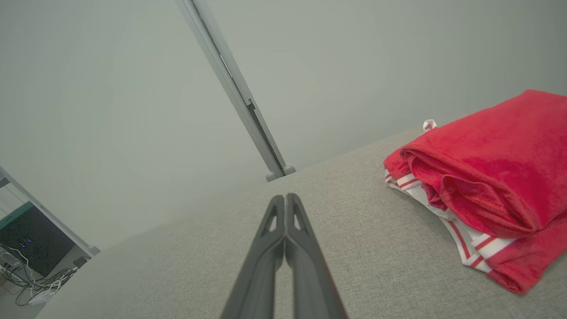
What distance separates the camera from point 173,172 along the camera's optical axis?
0.864 meters

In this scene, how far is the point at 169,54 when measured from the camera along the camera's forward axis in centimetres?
68.8

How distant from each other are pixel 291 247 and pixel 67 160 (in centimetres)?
114.9

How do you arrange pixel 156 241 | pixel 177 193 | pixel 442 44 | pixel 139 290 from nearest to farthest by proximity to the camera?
pixel 139 290
pixel 156 241
pixel 442 44
pixel 177 193

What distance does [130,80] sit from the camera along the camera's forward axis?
72.0cm

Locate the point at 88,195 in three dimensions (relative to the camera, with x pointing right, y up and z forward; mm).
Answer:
(-832, -150, 920)

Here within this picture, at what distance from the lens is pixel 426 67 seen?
682 millimetres

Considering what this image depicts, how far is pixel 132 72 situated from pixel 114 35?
0.105 metres

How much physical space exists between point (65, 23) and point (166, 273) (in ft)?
2.606

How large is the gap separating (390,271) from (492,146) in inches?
6.20

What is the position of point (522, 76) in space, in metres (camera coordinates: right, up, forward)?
(0.722, 0.251, 0.679)

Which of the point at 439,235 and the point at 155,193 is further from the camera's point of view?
the point at 155,193

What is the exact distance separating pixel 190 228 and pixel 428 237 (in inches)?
16.56

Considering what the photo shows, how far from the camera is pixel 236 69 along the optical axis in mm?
701

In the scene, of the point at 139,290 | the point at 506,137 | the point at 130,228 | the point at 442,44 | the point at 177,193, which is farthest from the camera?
the point at 130,228

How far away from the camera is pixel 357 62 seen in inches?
26.86

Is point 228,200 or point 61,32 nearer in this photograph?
point 228,200

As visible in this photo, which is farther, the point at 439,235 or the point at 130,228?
the point at 130,228

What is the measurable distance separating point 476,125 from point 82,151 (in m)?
1.135

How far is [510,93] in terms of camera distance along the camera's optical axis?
2.287 ft

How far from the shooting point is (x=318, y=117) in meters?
0.757

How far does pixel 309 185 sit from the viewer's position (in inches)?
16.26

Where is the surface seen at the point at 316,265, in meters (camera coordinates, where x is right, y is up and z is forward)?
(0.010, -0.032, 0.065)
